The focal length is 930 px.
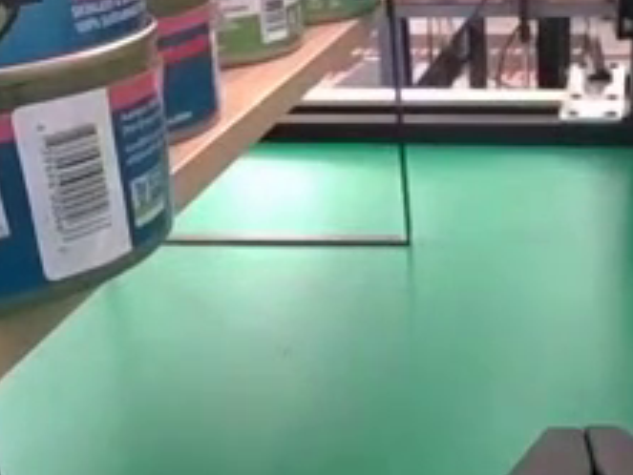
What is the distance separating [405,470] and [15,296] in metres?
0.23

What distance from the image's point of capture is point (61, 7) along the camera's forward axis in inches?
7.09

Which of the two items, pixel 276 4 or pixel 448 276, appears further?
pixel 448 276

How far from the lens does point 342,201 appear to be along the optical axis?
27.10 inches

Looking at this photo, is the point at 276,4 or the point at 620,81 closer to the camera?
the point at 276,4

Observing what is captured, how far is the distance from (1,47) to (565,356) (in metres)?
0.33

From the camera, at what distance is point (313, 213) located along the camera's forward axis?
0.67 m

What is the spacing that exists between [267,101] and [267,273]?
0.25m

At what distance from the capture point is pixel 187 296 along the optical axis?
22.04 inches

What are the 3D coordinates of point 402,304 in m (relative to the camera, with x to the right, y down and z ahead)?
(0.049, 0.038, 0.521)

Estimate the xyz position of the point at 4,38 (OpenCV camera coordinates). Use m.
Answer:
(-0.052, -0.033, 0.175)

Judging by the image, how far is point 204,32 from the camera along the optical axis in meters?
0.30

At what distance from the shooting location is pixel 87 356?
50.7cm

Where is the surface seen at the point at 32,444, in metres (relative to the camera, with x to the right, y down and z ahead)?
(-0.122, 0.092, 0.434)

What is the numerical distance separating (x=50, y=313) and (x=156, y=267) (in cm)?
40.9

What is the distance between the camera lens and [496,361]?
1.468 ft

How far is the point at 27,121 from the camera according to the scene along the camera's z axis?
181 mm

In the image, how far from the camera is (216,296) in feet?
1.82

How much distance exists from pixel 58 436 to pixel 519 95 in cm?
53.4

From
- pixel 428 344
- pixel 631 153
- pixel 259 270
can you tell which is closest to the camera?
pixel 428 344

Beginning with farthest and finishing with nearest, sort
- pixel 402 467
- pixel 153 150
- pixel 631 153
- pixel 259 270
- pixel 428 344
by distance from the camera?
pixel 631 153
pixel 259 270
pixel 428 344
pixel 402 467
pixel 153 150

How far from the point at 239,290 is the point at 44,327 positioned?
36.1 centimetres
